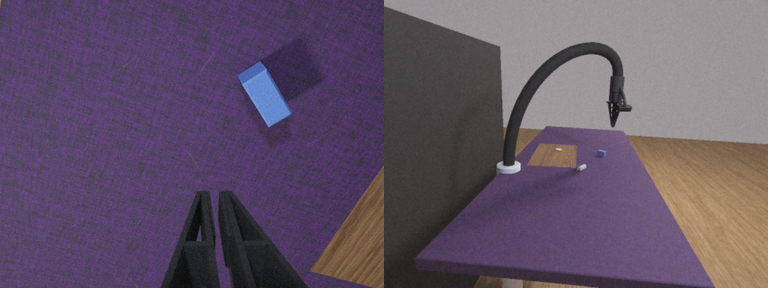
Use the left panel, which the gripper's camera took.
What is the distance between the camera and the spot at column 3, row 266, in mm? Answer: Looks like 312 mm.
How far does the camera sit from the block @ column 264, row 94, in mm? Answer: Its depth is about 209 mm.
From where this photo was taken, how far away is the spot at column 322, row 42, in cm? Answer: It's 21.8 cm away.
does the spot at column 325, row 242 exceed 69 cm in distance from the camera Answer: nope
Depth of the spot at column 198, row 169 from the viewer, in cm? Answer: Close to 26.4 cm.
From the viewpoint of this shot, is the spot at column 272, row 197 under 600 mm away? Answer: yep
